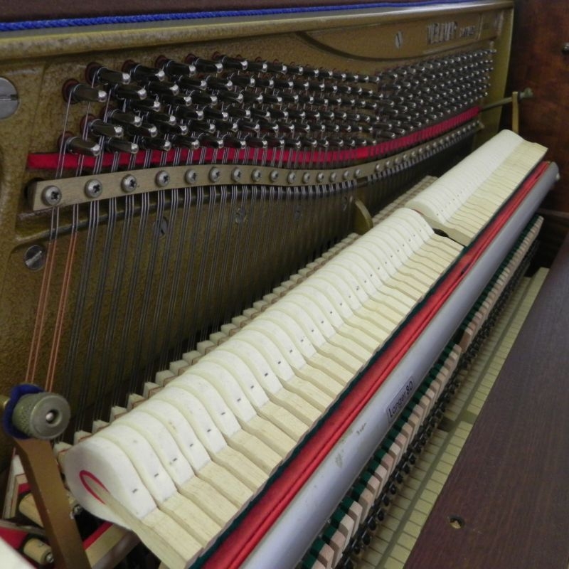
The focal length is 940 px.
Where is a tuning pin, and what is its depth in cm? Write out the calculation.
Location: (82, 92)
Edge pixels: (63, 89), (107, 97)
Apparent size = √((107 - 63)² + (97 - 89)²) = 45 px
Actual size ≈ 2.4 cm
Distance = focal length × actual size / apparent size = 940 × 2.4 / 45 = 50.1 cm
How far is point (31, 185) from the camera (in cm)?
50.7
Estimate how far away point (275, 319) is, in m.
0.611
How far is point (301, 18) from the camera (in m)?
0.637
